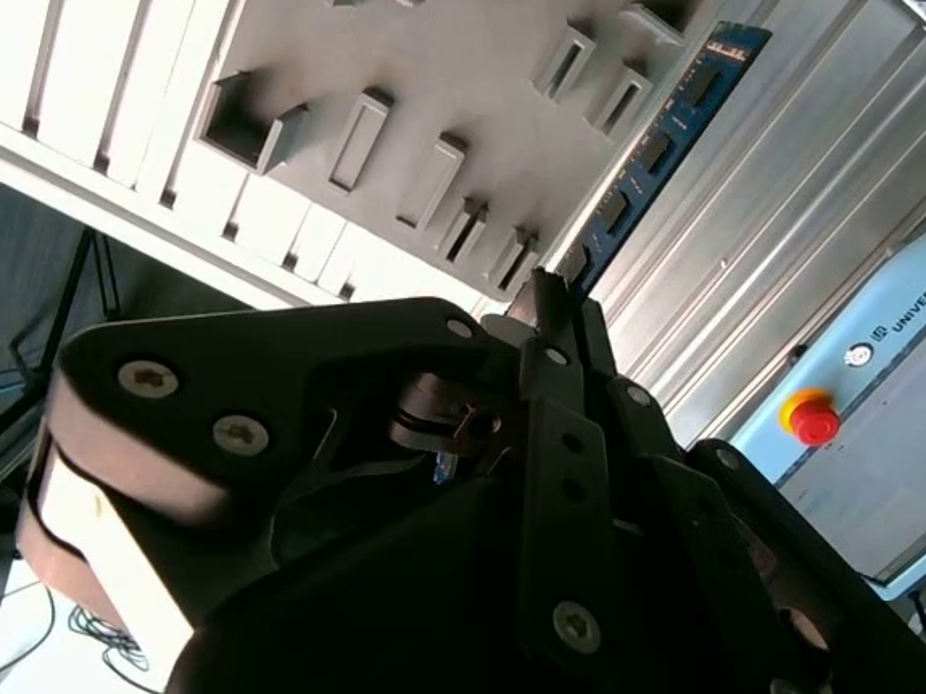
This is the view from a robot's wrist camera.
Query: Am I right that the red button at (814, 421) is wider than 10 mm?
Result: Yes
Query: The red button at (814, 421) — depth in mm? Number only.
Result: 400
